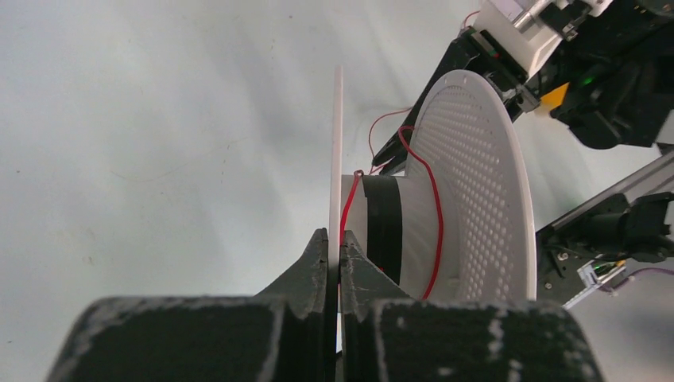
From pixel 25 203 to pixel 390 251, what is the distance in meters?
0.441

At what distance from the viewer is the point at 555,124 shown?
60.0cm

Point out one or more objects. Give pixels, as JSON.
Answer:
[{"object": "black band", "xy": [383, 227]}, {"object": "thin red cable", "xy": [440, 227]}]

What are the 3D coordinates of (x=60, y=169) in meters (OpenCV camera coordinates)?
(-0.330, -0.026, 0.399)

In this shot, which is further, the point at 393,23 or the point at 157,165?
the point at 393,23

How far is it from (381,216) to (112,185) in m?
0.383

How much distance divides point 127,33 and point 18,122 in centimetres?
16.5

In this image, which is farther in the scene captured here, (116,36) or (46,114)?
(116,36)

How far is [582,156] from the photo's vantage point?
60.7 cm

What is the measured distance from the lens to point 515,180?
122 millimetres

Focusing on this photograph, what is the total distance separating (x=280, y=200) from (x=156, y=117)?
0.189 metres

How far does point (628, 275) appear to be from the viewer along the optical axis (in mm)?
586

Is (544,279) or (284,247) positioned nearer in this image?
(284,247)

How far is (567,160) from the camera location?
23.45 inches

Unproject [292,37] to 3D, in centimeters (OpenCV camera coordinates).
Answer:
(-6.8, -22.5, 49.7)

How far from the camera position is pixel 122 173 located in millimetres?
416

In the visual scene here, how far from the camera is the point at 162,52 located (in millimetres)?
448

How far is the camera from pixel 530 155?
1.895 feet
